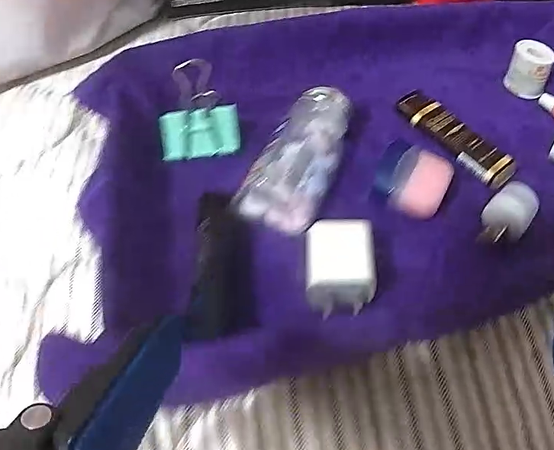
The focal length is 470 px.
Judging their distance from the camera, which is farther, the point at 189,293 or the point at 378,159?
the point at 378,159

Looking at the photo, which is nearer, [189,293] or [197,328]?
[197,328]

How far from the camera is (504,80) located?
0.285 m

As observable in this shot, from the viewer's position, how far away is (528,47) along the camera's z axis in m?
0.263

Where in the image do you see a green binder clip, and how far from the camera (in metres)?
[200, 133], 0.259 metres

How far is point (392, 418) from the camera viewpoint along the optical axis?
181 mm

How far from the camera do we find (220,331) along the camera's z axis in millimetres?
190

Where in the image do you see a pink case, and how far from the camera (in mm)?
(413,179), 222 mm

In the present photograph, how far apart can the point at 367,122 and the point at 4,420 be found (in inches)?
10.33

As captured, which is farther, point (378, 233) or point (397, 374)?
point (378, 233)

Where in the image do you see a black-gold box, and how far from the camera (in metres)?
(455, 137), 0.245 metres

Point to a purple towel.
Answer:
[436,282]

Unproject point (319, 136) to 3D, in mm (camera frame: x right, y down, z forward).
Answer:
(21, -43, 228)

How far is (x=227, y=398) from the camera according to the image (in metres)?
0.191

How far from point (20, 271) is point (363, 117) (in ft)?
0.731

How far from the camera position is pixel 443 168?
225 millimetres

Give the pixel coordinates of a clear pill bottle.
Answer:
(291, 160)

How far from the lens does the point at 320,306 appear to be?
201 mm

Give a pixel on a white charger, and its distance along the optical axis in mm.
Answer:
(341, 267), 191 mm

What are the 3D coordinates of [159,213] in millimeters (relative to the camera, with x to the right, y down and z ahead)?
(-61, -5, 238)

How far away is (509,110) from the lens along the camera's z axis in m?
0.270

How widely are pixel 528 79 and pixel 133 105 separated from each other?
252 mm

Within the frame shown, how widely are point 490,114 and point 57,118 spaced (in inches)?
11.73
